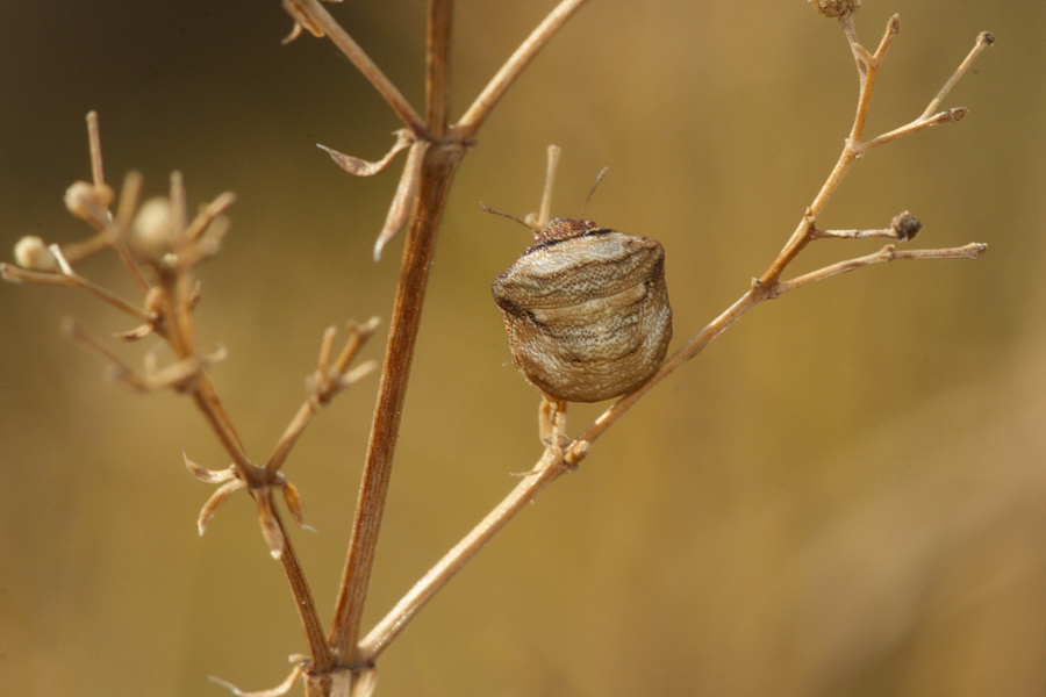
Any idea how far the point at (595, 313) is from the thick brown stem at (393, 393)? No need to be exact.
1cm or so.

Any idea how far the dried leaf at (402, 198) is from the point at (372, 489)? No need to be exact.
1cm or so.

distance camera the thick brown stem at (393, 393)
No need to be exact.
The depth is 4cm.

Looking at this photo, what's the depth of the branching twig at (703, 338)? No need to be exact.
Close to 4cm.

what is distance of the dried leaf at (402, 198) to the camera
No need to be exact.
Somewhere near 4cm.

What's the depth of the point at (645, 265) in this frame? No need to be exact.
It's about 5cm away.

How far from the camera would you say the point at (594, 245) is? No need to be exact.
5cm from the camera.

